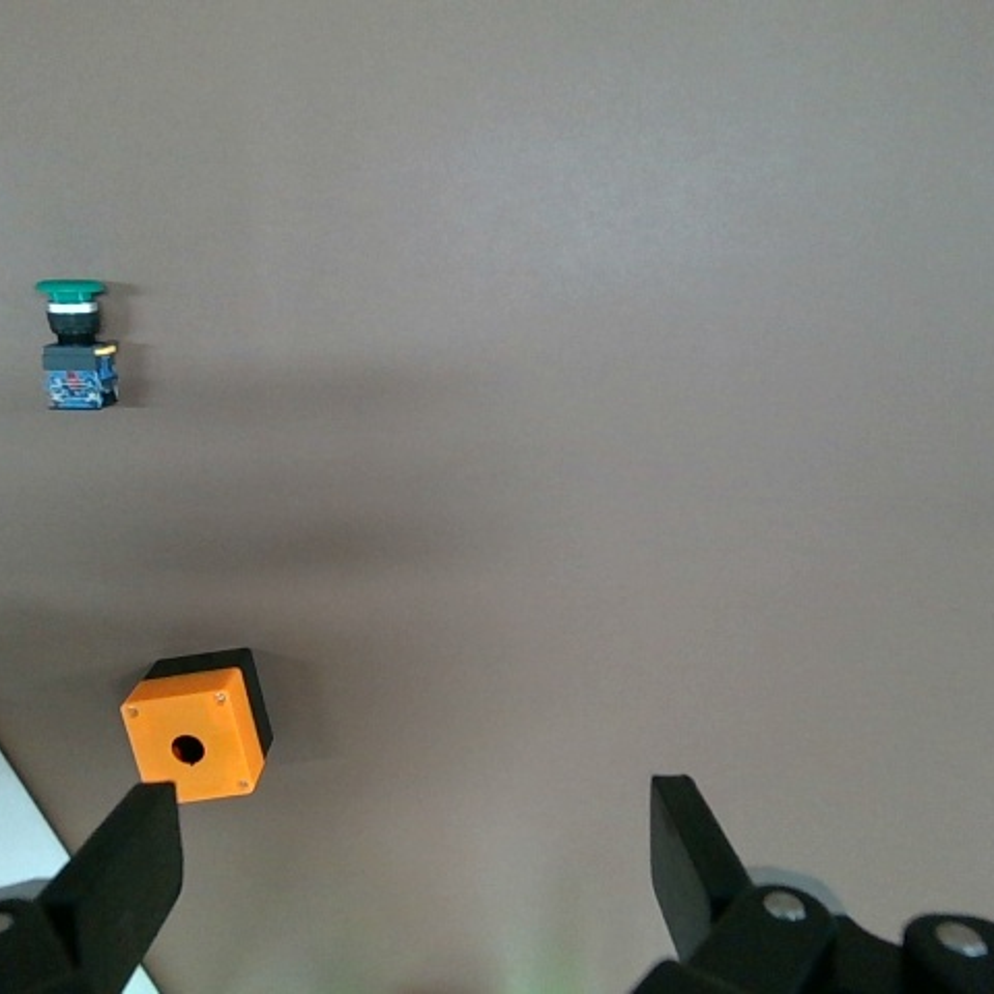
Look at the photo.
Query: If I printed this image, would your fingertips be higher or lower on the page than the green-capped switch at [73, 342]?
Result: lower
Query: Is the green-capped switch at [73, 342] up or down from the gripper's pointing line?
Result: up
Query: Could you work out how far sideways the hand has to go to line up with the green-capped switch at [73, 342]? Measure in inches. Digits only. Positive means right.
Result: -9.0
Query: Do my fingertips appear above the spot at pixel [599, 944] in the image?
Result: yes
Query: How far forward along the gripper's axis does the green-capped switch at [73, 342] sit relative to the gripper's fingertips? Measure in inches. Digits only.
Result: 13.5
